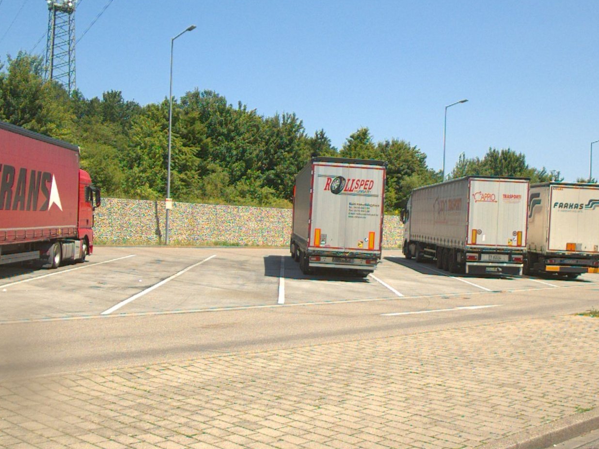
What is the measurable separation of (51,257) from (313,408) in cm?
2056

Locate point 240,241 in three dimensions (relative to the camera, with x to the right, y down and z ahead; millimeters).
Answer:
(-3992, 1087, 52887)

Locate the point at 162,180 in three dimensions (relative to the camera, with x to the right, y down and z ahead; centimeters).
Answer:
(-915, -277, 5216)

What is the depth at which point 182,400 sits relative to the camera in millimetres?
6669

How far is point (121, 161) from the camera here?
171 ft

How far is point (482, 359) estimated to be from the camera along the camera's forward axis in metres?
9.43

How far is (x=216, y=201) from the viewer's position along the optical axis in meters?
53.5

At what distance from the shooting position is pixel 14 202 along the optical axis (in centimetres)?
2146

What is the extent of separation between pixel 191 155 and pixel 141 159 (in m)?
3.46

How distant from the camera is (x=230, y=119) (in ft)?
190

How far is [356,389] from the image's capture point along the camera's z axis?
7359mm

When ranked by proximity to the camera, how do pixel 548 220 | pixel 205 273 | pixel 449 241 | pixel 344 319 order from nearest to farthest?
pixel 344 319 → pixel 205 273 → pixel 548 220 → pixel 449 241

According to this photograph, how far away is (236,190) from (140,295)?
37695mm

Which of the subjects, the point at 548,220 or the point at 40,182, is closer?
the point at 40,182

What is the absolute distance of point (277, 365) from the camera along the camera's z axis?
27.9 ft

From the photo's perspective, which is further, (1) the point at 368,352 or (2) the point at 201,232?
(2) the point at 201,232

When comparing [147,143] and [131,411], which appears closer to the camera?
[131,411]

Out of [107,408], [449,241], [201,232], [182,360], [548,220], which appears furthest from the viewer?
[201,232]

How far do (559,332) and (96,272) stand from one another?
55.1 feet

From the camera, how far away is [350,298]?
21.0 m

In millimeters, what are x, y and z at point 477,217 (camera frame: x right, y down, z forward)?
(7311, -285, 32127)

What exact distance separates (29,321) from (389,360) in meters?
7.59

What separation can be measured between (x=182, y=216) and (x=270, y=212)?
7819mm
